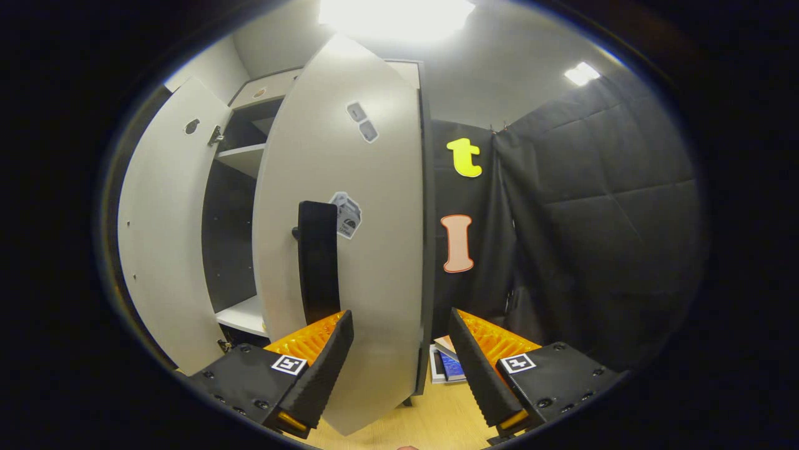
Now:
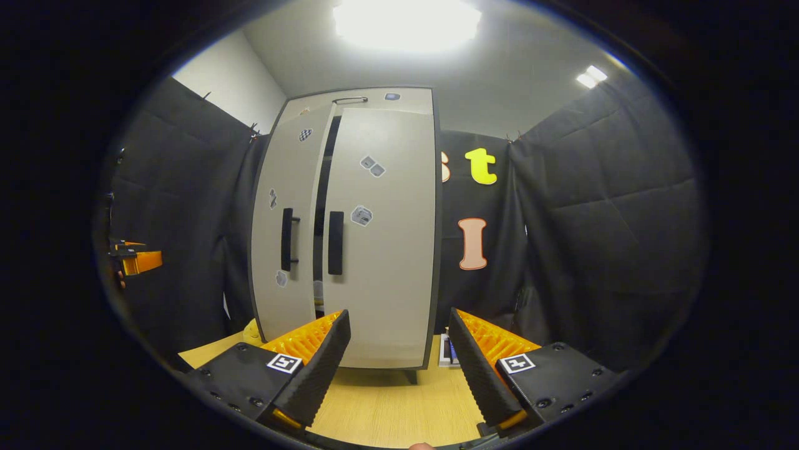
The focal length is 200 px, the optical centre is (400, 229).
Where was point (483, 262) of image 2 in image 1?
[469, 264]
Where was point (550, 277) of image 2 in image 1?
[544, 277]
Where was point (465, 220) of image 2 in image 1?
[449, 218]
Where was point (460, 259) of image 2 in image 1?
[445, 261]
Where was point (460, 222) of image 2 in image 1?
[444, 220]
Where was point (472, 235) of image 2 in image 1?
[457, 233]
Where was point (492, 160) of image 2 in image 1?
[476, 151]
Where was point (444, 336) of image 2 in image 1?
[433, 347]
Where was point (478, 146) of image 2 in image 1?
[461, 136]
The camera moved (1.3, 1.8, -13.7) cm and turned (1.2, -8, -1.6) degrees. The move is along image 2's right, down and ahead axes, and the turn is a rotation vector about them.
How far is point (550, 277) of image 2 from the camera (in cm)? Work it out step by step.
In image 1: (544, 277)
Lens distortion: too large to triangulate
Estimated depth ≈ 75.5 cm
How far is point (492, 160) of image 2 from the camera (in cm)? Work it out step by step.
In image 1: (476, 151)
Lens distortion: too large to triangulate
Estimated depth ≈ 111.0 cm
